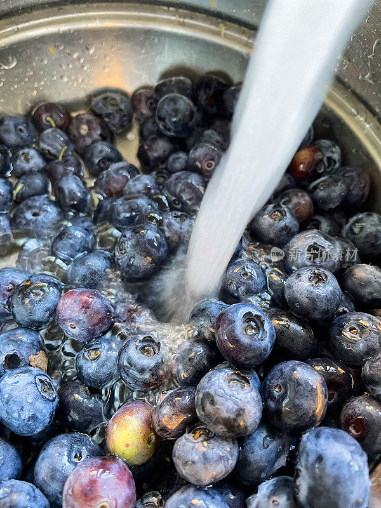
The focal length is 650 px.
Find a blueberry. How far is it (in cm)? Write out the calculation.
Position in the image: (294, 397)
Endpoints: (287, 361), (301, 432)
Span in pixels = sqrt((301 - 287)^2 + (432 - 361)^2) = 72 px
Actual span: about 1.5 cm
Distance = focal length * actual span / span in pixels = 650 * 1.5 / 72 = 13.5 cm
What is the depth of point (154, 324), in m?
0.171
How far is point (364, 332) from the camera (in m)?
0.157
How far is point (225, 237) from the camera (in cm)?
18.0
